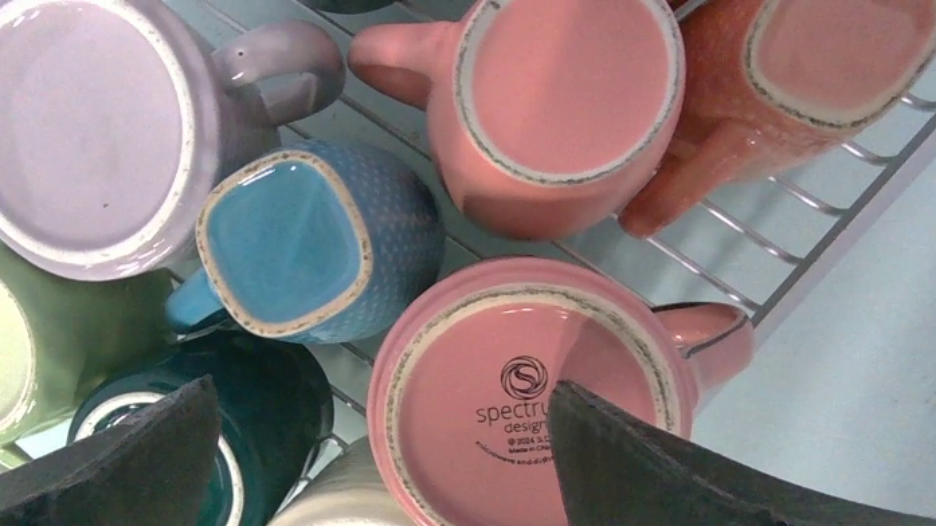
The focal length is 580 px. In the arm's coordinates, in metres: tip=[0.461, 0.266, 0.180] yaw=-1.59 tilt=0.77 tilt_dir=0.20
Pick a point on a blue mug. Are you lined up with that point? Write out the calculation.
Blue mug: pixel (321, 234)
Spot straight below the gripper: (386, 382)
Gap right in the picture ≈ -0.021 m
Gap up in the picture ≈ 0.040 m
Picture right, in the arm's axes = (cos(yaw), sin(yaw)) = (cos(-1.59), sin(-1.59)) = (-0.019, -1.000)
Picture up, in the arm's axes = (-sin(yaw), cos(yaw)) = (1.000, -0.019)
Move = gap right * picture right + gap up * picture up = -0.021 * (-0.019, -1.000) + 0.040 * (1.000, -0.019) = (0.040, 0.020) m
New position = tip + move = (0.461, 0.266) + (0.040, 0.020) = (0.501, 0.286) m
Length of the move = sqrt(0.040^2 + 0.020^2) = 0.045 m
Lined up (within 0.02 m)? 0.045 >= 0.02, so no
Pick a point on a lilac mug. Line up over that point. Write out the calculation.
Lilac mug: pixel (112, 114)
Spot straight below the gripper: (386, 382)
Gap right in the picture ≈ -0.099 m
Gap up in the picture ≈ 0.079 m
Picture right, in the arm's axes = (cos(yaw), sin(yaw)) = (cos(-1.59), sin(-1.59)) = (-0.019, -1.000)
Picture up, in the arm's axes = (-sin(yaw), cos(yaw)) = (1.000, -0.019)
Move = gap right * picture right + gap up * picture up = -0.099 * (-0.019, -1.000) + 0.079 * (1.000, -0.019) = (0.081, 0.097) m
New position = tip + move = (0.461, 0.266) + (0.081, 0.097) = (0.542, 0.363) m
Length of the move = sqrt(0.081^2 + 0.097^2) = 0.126 m
Lined up already (within 0.02 m)? 0.126 >= 0.02, so no
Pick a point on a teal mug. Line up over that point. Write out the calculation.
Teal mug: pixel (270, 381)
Spot straight below the gripper: (386, 382)
Gap right in the picture ≈ -0.062 m
Gap up in the picture ≈ -0.019 m
Picture right, in the arm's axes = (cos(yaw), sin(yaw)) = (cos(-1.59), sin(-1.59)) = (-0.019, -1.000)
Picture up, in the arm's axes = (-sin(yaw), cos(yaw)) = (1.000, -0.019)
Move = gap right * picture right + gap up * picture up = -0.062 * (-0.019, -1.000) + (-0.019) * (1.000, -0.019) = (-0.018, 0.062) m
New position = tip + move = (0.461, 0.266) + (-0.018, 0.062) = (0.443, 0.328) m
Length of the move = sqrt((-0.018)^2 + 0.062^2) = 0.065 m
Lined up already (within 0.02 m)? 0.065 >= 0.02, so no
